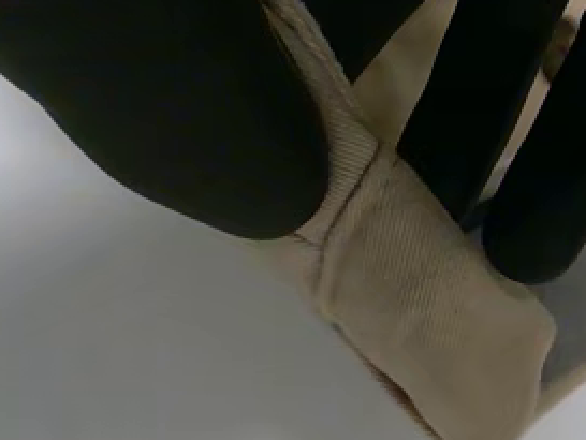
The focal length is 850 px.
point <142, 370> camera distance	7 in
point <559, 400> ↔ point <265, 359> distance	3 in
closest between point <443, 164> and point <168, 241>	point <443, 164>
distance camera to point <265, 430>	7 in
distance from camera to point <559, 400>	8 in
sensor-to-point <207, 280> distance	8 in
